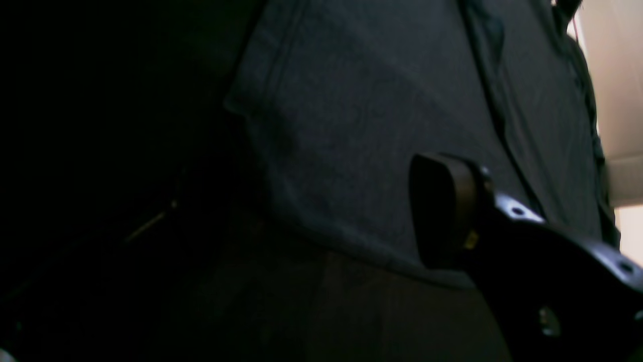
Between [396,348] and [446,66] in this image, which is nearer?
[396,348]

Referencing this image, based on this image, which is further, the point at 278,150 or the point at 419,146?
the point at 419,146

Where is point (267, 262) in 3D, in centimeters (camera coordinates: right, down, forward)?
(-2.5, 3.3, 11.4)

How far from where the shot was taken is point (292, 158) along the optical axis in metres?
0.124

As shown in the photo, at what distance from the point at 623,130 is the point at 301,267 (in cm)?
84.0

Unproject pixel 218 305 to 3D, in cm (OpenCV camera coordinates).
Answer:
(-4.1, 4.6, 10.3)

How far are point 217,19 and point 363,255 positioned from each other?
12.6cm

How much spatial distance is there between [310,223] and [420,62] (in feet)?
0.478

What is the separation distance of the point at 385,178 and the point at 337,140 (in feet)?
0.124

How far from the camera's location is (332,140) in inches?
5.49

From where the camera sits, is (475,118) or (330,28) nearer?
(330,28)

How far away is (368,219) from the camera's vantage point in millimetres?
145

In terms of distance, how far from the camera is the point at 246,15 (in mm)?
120

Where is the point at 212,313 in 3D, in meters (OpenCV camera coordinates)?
(-0.043, 0.048, 0.102)

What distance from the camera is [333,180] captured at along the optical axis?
137 millimetres

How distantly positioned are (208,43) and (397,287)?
149mm

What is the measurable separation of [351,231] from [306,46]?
0.096 meters

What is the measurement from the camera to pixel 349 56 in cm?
15.4

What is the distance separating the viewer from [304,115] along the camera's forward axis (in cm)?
13.1

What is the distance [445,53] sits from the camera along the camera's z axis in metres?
0.214

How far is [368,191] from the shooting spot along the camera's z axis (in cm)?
14.9
